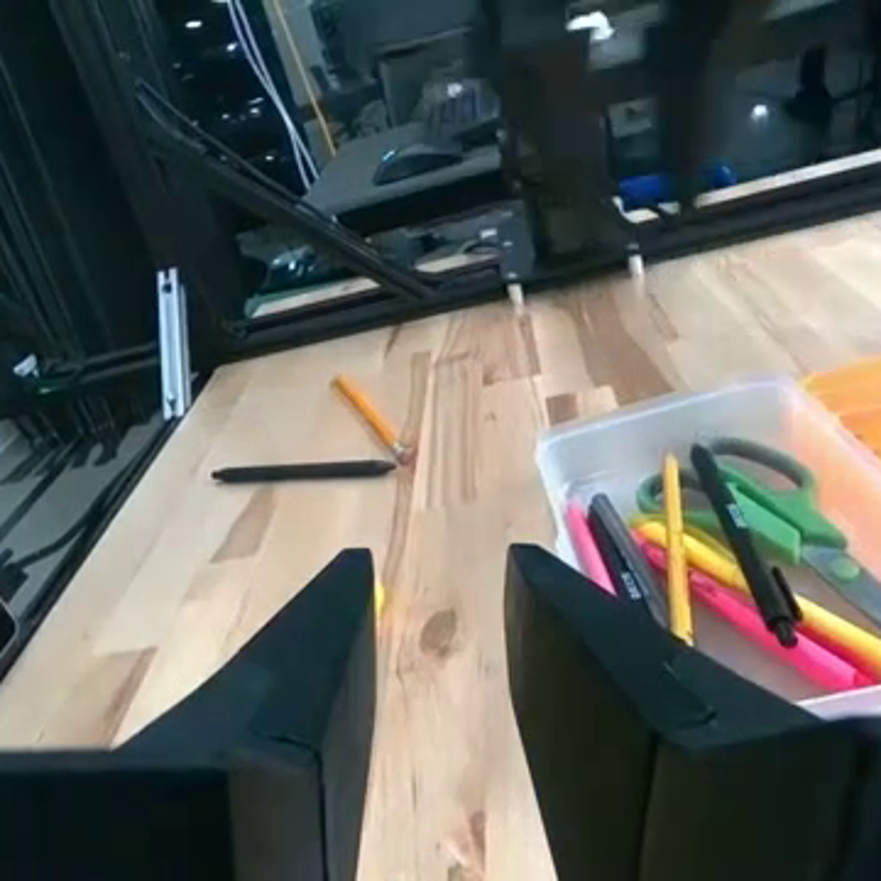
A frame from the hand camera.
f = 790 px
> Is the pink pen at [821, 664] closer to the image's right edge than to its left edge?
Yes.
> Which way should the camera pan to bring the yellow marker at [879, 657] to the centre of the view, right or left?
Right.
> Suppose the yellow marker at [879, 657] gets nudged to the right in the picture; would it end up more centred?
No.
